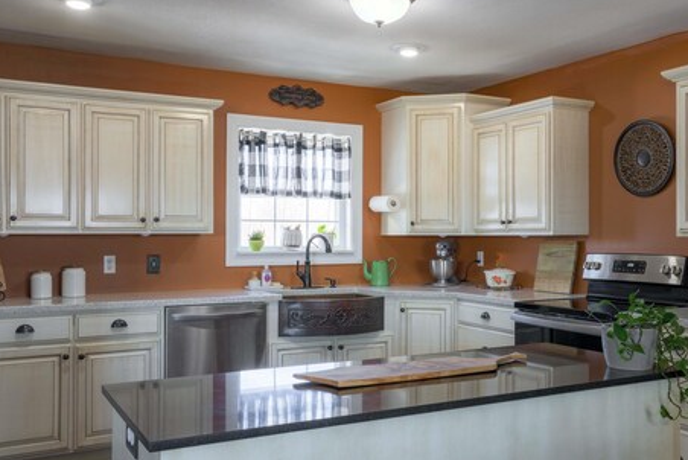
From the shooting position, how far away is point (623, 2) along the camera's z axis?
136 inches

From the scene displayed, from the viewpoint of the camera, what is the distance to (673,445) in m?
2.10

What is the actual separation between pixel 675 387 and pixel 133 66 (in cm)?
388

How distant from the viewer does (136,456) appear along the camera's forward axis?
1.64 metres

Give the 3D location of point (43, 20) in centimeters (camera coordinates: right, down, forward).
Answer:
(-161, -113, 397)

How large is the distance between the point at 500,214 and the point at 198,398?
3.37 meters

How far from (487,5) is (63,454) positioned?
3.31 m

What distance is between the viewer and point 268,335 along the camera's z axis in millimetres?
4464

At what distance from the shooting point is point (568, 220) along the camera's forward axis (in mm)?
4420

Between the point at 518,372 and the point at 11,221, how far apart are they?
314 cm

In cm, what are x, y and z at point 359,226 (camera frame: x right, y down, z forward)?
(13, -3, 544)

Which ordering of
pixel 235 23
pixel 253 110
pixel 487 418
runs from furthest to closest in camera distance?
pixel 253 110
pixel 235 23
pixel 487 418

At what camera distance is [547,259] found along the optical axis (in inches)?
186

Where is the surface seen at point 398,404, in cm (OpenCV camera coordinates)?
(13, 42, 170)

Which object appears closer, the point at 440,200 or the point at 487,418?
the point at 487,418

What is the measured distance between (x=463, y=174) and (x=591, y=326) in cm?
185

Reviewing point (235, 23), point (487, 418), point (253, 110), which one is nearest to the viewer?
point (487, 418)

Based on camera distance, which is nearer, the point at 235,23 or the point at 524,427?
the point at 524,427

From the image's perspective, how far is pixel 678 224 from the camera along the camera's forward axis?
3.50m

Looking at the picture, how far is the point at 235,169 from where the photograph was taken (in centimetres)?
502

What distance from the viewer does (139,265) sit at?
186 inches

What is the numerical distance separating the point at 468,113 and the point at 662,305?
199cm
